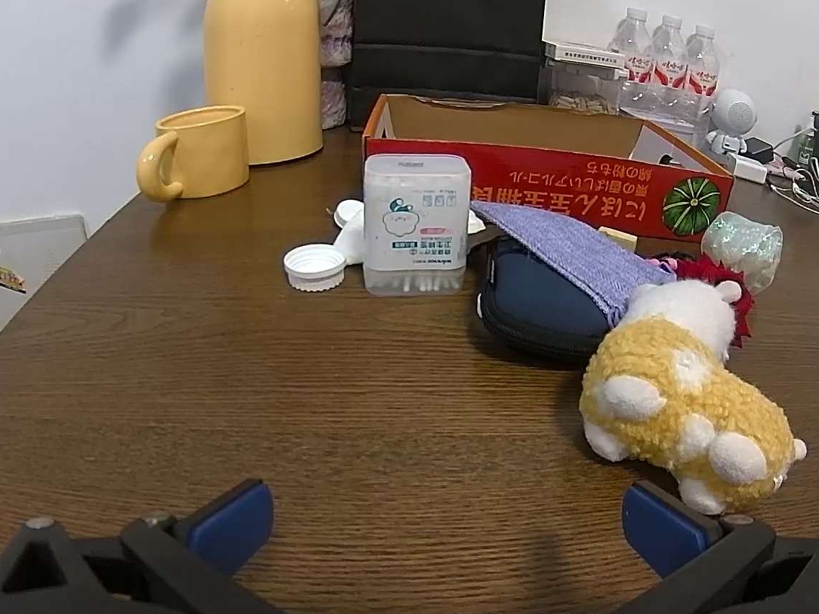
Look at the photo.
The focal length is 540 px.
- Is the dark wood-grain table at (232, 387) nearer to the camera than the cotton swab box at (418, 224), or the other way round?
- The dark wood-grain table
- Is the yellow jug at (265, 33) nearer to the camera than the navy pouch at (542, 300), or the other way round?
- The navy pouch
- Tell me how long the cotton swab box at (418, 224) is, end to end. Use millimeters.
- 87 mm
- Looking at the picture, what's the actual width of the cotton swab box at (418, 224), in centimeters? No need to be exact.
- 6 cm
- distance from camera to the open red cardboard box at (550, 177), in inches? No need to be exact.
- 16 in
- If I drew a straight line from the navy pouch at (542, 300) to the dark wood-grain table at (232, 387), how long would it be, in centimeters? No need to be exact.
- 17 cm
